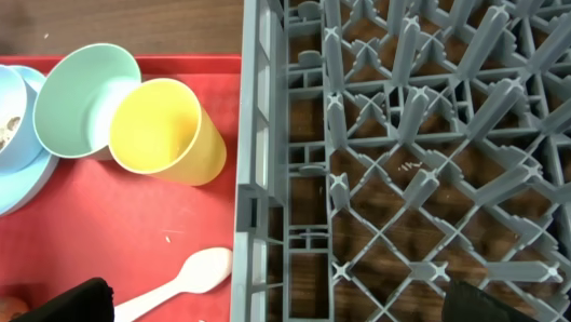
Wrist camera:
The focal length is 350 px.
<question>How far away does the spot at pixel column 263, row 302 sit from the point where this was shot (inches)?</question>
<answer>9.1</answer>
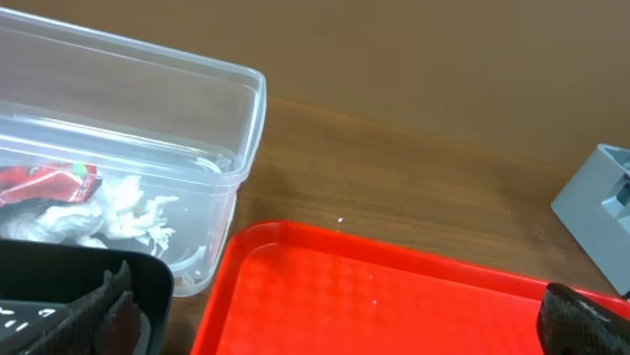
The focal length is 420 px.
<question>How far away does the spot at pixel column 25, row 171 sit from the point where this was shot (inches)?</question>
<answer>11.4</answer>
